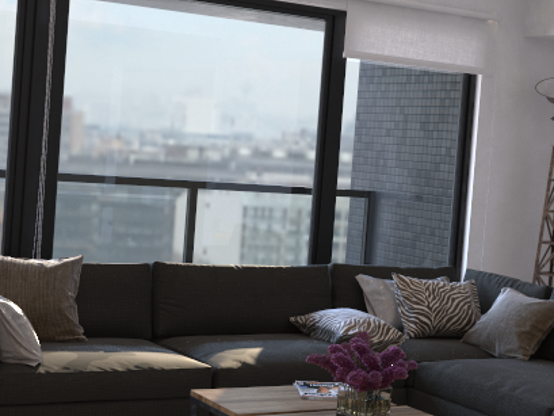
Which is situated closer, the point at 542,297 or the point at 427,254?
the point at 542,297

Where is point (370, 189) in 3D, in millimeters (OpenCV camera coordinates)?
(534, -108, 6826)

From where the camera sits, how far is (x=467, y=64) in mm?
6955

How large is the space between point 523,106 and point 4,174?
3.11 metres

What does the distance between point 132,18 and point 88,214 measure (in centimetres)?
101

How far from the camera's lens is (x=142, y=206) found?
6.21 metres

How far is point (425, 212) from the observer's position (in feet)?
23.0

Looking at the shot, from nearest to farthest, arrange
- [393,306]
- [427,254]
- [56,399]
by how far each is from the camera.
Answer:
[56,399], [393,306], [427,254]

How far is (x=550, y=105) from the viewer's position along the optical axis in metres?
7.28

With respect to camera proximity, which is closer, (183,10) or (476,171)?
(183,10)

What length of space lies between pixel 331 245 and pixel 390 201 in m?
0.47

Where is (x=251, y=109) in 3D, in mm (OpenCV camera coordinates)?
(-134, -528, 6442)

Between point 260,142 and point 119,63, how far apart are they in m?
0.88

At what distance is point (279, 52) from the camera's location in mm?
6493

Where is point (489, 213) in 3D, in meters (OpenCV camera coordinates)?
(1.27, 0.03, 7.12)

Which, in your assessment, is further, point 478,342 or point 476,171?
point 476,171

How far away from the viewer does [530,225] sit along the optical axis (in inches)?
286

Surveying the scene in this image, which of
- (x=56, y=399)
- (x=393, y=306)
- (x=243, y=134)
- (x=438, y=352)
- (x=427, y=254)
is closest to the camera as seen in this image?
(x=56, y=399)

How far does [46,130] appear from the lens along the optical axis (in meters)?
5.89

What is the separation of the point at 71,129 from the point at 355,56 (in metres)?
1.62

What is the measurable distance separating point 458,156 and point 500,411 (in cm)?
250

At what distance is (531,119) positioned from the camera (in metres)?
7.22

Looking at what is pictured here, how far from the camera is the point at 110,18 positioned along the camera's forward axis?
605 centimetres
